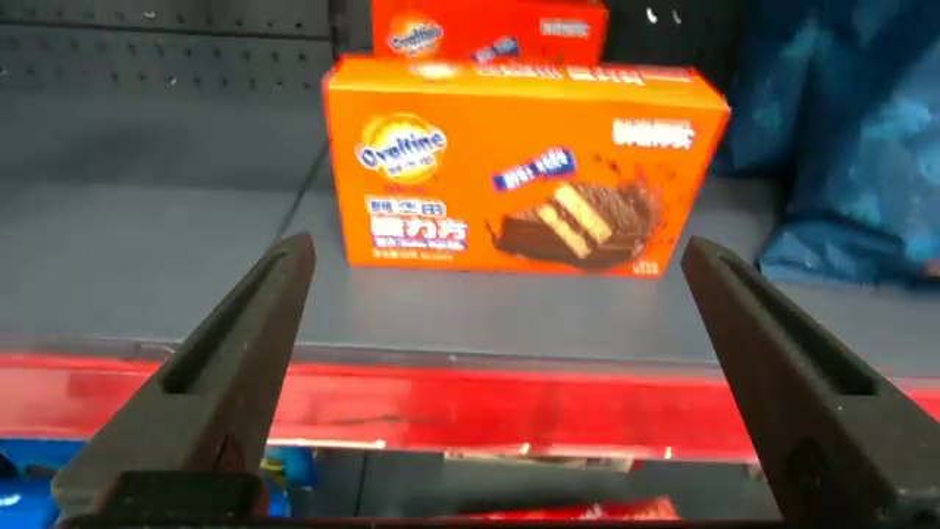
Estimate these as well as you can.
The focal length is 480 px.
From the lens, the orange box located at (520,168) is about 9.5 in away.
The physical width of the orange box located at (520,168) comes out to 4.3 in.
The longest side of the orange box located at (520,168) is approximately 7.3 in.
